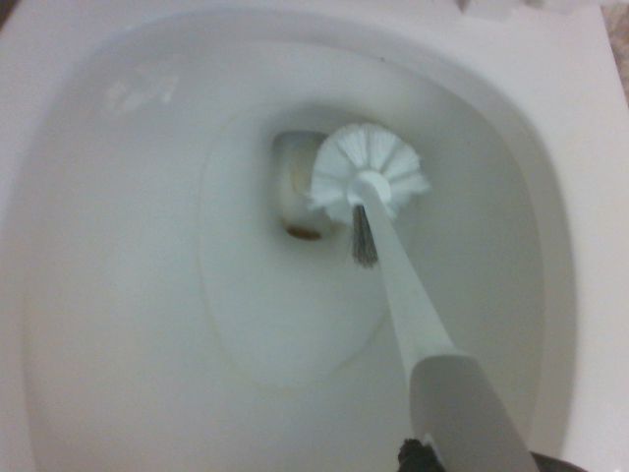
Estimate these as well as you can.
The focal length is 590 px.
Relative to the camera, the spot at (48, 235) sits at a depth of 336 millimeters.
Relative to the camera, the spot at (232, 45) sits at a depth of 330 millimeters.
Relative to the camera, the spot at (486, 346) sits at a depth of 361 millimeters.
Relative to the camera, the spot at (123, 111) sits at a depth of 349 millimeters.
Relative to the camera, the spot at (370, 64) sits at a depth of 328 millimeters.
